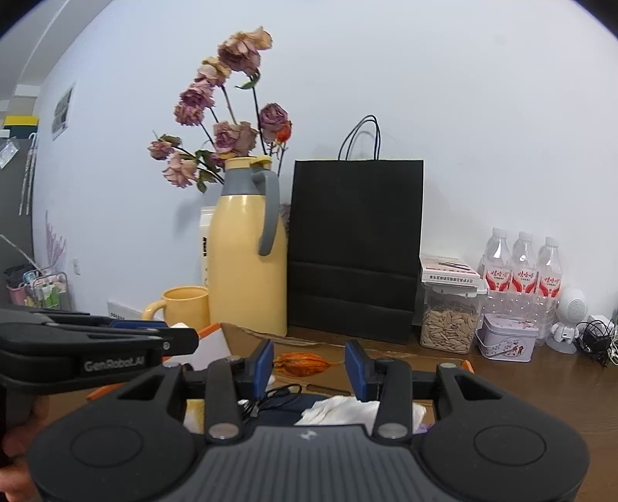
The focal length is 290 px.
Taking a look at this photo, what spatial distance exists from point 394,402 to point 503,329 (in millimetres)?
462

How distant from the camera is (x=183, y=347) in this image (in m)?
0.127

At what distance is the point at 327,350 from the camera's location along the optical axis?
0.341 meters

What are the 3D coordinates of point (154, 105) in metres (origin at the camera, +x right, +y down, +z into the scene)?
(-0.549, -0.615, 0.771)

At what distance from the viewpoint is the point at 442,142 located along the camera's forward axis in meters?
0.502

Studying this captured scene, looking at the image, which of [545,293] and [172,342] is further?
[545,293]

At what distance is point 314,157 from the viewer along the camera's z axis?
0.610 meters

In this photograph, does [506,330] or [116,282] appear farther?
[116,282]

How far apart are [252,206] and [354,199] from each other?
0.606 ft

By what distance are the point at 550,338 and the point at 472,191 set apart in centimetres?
36.1

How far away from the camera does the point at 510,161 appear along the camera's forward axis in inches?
17.76

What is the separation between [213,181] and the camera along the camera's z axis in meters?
0.556

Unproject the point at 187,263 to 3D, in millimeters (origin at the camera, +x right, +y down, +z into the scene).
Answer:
(-375, -47, 823)

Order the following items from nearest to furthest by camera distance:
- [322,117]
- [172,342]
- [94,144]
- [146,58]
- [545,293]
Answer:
[172,342] → [545,293] → [322,117] → [146,58] → [94,144]

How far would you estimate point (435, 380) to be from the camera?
3.42 inches

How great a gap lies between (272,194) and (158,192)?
645 millimetres

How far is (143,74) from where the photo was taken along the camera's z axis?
0.770m

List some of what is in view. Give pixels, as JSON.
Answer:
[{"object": "dried orange flower", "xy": [305, 364]}]
